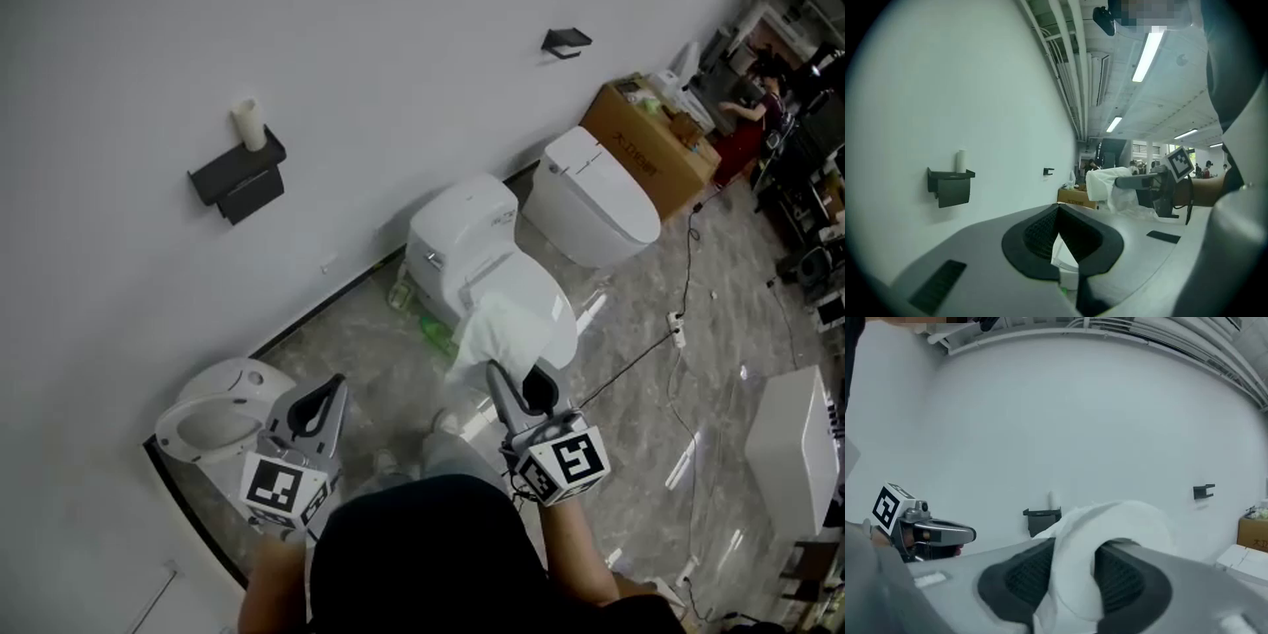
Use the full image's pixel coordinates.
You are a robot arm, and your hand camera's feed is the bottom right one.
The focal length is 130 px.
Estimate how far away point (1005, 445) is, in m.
0.736
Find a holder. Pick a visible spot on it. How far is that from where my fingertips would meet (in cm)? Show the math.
Where the fingertips would meet: pixel (1063, 537), depth ≈ 10.7 cm
Holder: pixel (1041, 519), depth ≈ 61.0 cm
Forward = object depth − fingertip depth = 61.0 − 10.7 = 50.3 cm
Right of the fingertips ≈ -13.5 cm
Down from the fingertips ≈ 16.2 cm
Distance = √(forward² + right² + down²) = √(50.3² + (-13.5)² + 16.2²) = 54.5 cm
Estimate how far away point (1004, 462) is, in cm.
72.1
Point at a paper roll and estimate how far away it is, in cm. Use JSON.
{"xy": [1075, 561], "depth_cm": 9.0}
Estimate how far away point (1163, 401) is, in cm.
91.2
